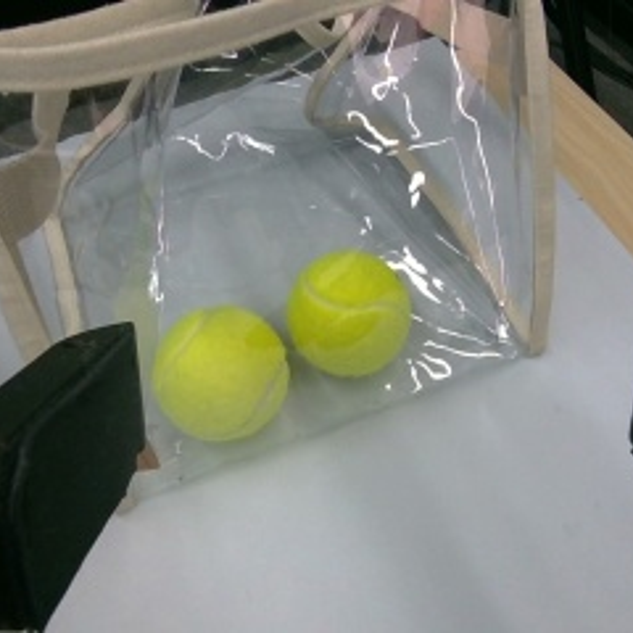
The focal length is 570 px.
Q1. the tennis ball at column 222, row 370, width
(Unit: meters)
A1. Around 0.06 m across.

Q2. Checking: how far is the bag at column 201, row 146 from my camera right now? (Unit: meters)
A2. Around 0.41 m.

